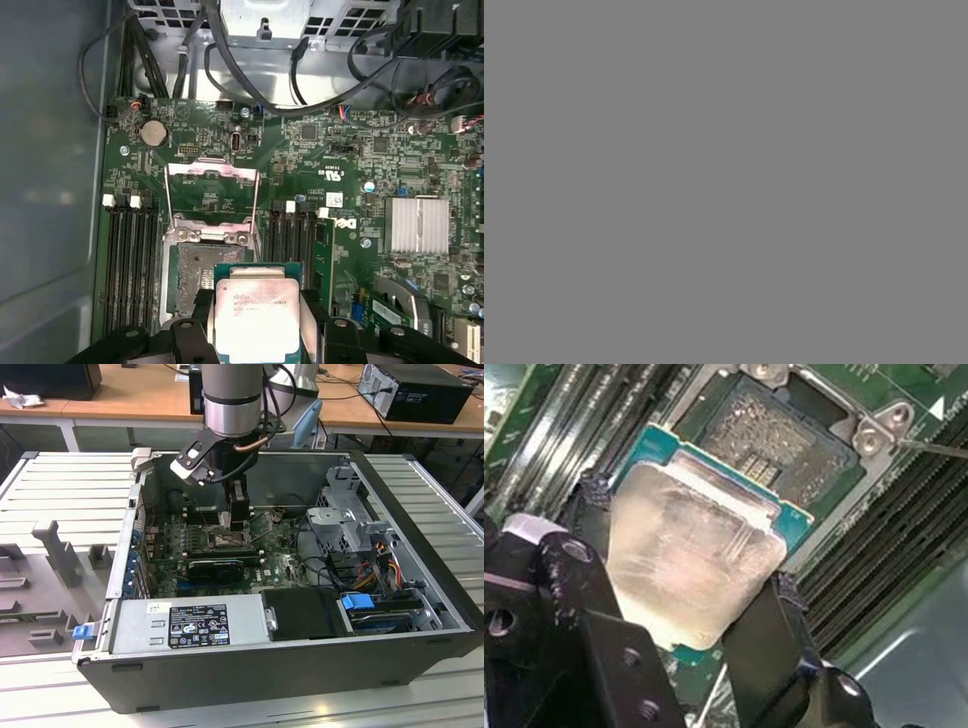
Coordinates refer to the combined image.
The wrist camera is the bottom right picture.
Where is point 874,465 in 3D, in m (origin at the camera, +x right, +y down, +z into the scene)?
(0.051, -0.028, 0.229)

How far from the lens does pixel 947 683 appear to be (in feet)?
0.762

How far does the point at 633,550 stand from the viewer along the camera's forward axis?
0.468 feet

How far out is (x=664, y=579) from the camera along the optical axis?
147 mm

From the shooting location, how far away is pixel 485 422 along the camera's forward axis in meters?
0.209

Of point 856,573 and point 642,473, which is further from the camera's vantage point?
point 856,573

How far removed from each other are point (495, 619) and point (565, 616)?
0.018 m

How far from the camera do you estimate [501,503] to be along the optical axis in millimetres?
219

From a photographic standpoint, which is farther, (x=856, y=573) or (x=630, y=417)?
(x=856, y=573)

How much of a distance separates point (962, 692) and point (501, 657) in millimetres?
176

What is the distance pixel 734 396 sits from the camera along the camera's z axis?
0.210 metres

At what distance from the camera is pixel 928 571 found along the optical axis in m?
0.252

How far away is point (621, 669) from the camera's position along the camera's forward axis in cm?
8.0

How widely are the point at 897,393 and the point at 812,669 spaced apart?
0.126m

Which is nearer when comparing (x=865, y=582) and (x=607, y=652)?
(x=607, y=652)

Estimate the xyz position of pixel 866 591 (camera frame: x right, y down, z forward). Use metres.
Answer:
(0.055, 0.019, 0.256)

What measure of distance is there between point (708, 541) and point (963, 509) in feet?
0.432
